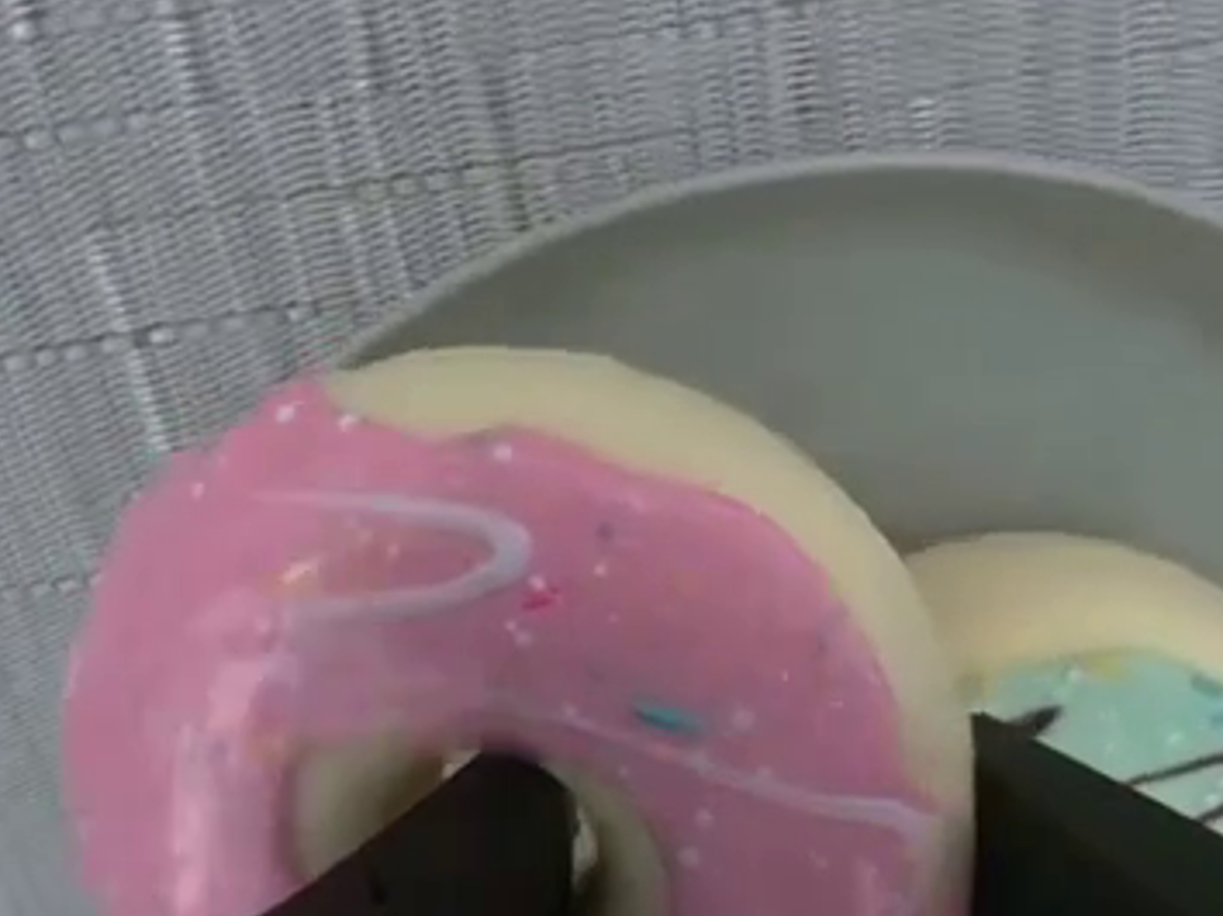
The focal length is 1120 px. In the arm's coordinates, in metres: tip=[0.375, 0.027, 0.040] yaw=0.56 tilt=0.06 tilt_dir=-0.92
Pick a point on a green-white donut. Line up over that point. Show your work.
Green-white donut: at (1134, 748)
Spot straight below the gripper: (761, 753)
Gap right in the picture ≈ 0.046 m
Gap up in the picture ≈ -0.012 m
Picture right, in the arm's axes = (cos(yaw), sin(yaw)) = (cos(0.56), sin(0.56)) = (0.847, 0.531)
Picture up, in the arm's axes = (-sin(yaw), cos(yaw)) = (-0.531, 0.847)
Move = gap right × picture right + gap up × picture up = 0.046 × (0.847, 0.531) + (-0.012) × (-0.531, 0.847) = (0.045, 0.014) m
New position = tip + move = (0.375, 0.027) + (0.045, 0.014) = (0.420, 0.041) m
Length of the move = √(0.045² + 0.014²) = 0.047 m
Lined up before the move (within 0.02 m)? 0.047 ≥ 0.02, so no
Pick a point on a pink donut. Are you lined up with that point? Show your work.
Pink donut: at (530, 682)
Spot straight below the gripper: (761, 753)
Gap right in the picture ≈ -0.020 m
Gap up in the picture ≈ 0.019 m
Picture right, in the arm's axes = (cos(yaw), sin(yaw)) = (cos(0.56), sin(0.56)) = (0.847, 0.531)
Picture up, in the arm's axes = (-sin(yaw), cos(yaw)) = (-0.531, 0.847)
Move = gap right × picture right + gap up × picture up = -0.020 × (0.847, 0.531) + 0.019 × (-0.531, 0.847) = (-0.027, 0.005) m
New position = tip + move = (0.375, 0.027) + (-0.027, 0.005) = (0.348, 0.032) m
Length of the move = √((-0.027)² + 0.005²) = 0.027 m
Lined up (within 0.02 m)? 0.027 ≥ 0.02, so no
